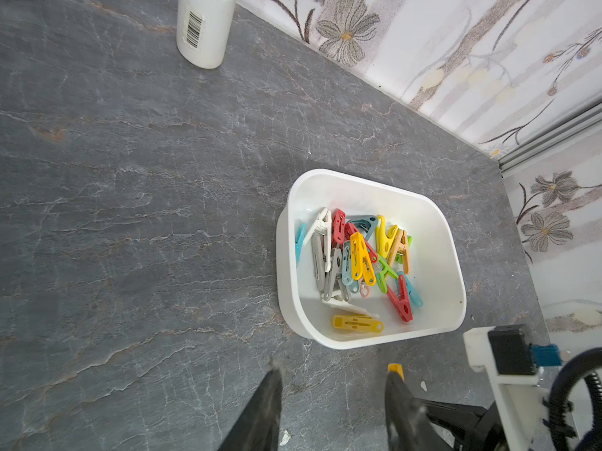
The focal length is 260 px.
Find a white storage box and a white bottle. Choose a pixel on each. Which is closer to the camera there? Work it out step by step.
White storage box: at (357, 183), depth ≈ 29.7 cm
White bottle: at (203, 32), depth ≈ 27.0 cm
Depths: 27.0 < 29.7
Answer: white bottle
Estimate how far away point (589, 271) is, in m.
0.60
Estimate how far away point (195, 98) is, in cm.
29.0
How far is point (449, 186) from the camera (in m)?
0.54
